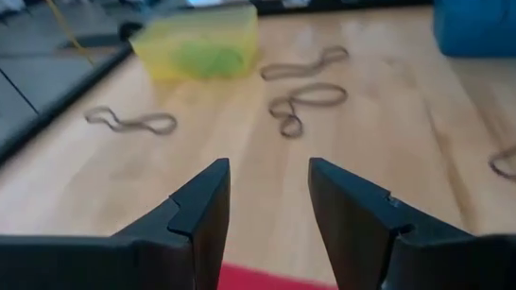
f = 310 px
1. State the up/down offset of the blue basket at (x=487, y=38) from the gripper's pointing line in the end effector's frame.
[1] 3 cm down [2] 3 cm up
2
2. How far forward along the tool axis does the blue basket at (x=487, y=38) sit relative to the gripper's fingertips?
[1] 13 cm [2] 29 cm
2
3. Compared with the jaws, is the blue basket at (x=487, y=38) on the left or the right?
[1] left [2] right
2
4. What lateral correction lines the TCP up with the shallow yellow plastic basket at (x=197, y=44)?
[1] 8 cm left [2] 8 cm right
1
